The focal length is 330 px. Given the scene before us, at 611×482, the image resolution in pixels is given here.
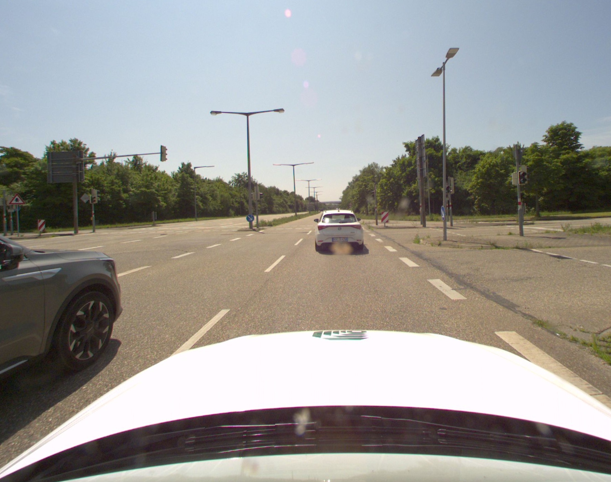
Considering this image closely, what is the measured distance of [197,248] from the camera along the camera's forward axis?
1397cm

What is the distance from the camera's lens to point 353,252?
36.6 ft

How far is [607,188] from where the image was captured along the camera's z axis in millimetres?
36682

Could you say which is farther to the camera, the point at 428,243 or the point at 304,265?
the point at 428,243

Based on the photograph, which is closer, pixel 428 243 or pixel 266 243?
pixel 428 243

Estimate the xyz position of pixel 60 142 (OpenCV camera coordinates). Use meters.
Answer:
(-35.54, -14.41, 50.64)

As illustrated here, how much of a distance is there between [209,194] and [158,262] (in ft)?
223

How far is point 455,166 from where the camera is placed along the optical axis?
49752 mm

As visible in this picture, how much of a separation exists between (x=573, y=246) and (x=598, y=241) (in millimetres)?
2132

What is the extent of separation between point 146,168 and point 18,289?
194 feet

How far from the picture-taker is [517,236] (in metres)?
14.0

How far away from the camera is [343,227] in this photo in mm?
10837

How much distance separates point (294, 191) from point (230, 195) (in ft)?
98.7

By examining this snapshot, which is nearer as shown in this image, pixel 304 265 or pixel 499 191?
pixel 304 265

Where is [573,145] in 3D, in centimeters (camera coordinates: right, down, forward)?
(3276, -1144, 3665)

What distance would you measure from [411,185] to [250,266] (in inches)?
1639

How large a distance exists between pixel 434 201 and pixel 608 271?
38301mm

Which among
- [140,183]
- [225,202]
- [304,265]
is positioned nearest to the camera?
[304,265]

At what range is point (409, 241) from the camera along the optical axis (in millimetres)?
14000

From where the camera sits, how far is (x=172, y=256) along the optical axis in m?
11.8

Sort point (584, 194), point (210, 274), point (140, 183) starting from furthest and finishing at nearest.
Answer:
point (140, 183), point (584, 194), point (210, 274)

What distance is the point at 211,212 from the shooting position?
235ft

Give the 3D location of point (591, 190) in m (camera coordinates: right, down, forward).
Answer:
(32.30, -5.52, 34.21)
